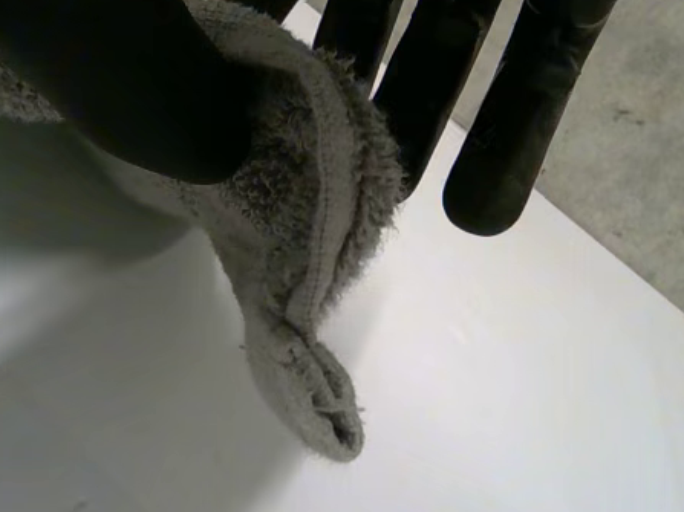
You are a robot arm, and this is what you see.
Am I right that the point at column 631, row 494 is closer to the camera than the point at column 188, row 434, or not?
No.
What's the distance to the point at column 136, row 228 from the camera position? No need to be exact. Don't use digits.
Twenty-one centimetres.
Find the depth of the point at column 441, row 367. No need to be exact. Don't use digits.
Twenty-eight centimetres.
Going by depth from the camera, is the point at column 556, row 315 the nearer one relative to the point at column 193, row 311?
No.
